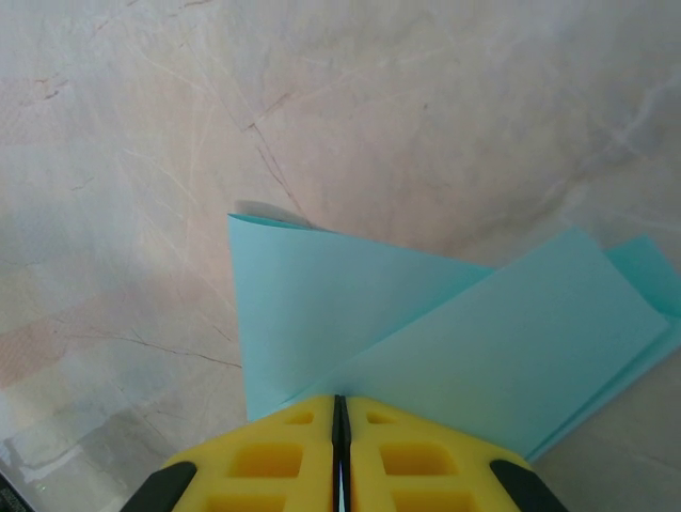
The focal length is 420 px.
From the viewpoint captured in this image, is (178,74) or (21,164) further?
(21,164)

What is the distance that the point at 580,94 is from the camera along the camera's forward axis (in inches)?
2.01

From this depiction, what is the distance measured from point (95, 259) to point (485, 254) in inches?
5.03

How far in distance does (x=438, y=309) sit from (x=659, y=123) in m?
0.038

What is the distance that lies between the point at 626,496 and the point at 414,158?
0.061 m

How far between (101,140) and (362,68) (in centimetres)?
8.4

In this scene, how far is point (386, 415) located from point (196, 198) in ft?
0.210

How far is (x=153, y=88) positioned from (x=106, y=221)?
51 millimetres

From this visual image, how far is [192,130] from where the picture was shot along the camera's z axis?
0.300 feet

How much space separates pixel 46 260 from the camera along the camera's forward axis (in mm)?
163

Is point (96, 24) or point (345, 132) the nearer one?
point (345, 132)

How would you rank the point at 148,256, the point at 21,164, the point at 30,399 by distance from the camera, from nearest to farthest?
the point at 148,256
the point at 21,164
the point at 30,399

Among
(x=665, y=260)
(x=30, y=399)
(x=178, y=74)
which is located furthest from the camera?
(x=30, y=399)

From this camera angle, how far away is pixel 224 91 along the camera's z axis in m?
0.083

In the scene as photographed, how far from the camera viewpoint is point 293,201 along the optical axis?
0.082m

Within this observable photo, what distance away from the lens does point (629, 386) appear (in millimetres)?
59

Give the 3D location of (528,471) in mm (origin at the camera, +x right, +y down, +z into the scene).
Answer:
(27, 31, 60)

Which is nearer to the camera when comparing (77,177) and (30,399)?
(77,177)

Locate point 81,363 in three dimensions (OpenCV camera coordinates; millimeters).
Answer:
(-112, 47, 179)

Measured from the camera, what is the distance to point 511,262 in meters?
0.062

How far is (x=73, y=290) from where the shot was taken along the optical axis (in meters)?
0.157

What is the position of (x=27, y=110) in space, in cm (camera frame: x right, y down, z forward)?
(-10.0, -4.6, 13.2)

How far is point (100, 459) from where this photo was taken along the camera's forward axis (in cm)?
20.7
